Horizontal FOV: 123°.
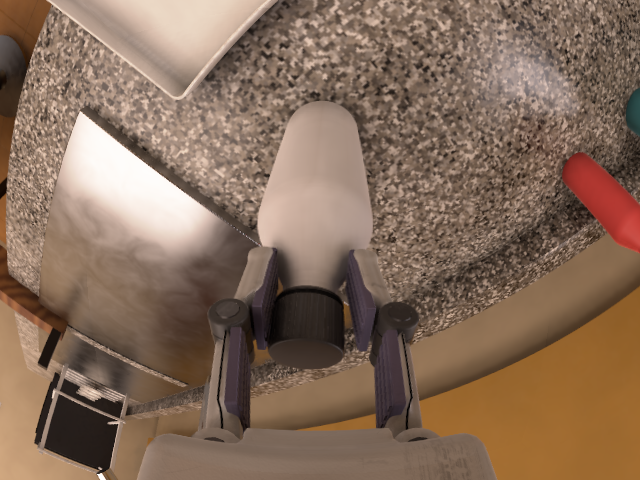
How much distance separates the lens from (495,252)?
15.50 inches

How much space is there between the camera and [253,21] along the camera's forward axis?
18.8cm

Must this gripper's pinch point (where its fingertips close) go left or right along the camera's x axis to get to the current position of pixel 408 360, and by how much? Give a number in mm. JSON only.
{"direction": "right", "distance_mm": 33}

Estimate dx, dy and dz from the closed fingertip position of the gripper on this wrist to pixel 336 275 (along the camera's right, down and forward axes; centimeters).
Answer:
(1.1, -0.5, 0.4)

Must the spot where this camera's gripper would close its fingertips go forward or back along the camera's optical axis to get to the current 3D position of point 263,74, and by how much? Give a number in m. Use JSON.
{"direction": "forward", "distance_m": 0.101}

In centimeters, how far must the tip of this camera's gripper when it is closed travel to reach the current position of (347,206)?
4.4

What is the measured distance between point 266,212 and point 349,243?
0.05 metres

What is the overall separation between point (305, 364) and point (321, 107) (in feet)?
0.66

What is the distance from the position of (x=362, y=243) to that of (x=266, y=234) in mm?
51

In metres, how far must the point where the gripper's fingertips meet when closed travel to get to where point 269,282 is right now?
0.02

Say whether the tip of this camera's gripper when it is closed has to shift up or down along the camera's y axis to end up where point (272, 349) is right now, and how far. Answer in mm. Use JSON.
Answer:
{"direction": "down", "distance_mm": 23}

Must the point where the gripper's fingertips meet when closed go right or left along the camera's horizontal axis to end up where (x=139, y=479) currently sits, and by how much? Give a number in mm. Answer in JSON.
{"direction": "left", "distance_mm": 30}

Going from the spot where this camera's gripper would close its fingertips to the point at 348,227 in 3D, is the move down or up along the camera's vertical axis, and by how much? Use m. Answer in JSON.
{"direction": "up", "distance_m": 0.027}

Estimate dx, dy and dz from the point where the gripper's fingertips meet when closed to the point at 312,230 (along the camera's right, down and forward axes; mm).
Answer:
(0, -26, 5)

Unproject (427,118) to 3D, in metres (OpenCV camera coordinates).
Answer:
(0.106, -0.120, 0.265)

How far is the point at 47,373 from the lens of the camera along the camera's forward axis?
1011 mm

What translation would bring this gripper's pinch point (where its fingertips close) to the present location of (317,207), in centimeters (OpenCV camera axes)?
(0.2, -3.7, 0.9)

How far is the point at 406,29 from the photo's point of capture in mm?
206

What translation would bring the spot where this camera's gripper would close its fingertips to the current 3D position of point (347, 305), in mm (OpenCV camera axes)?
(45, 79, 312)

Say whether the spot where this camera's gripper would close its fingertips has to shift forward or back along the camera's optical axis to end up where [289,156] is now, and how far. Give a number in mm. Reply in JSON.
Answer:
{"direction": "forward", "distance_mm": 43}
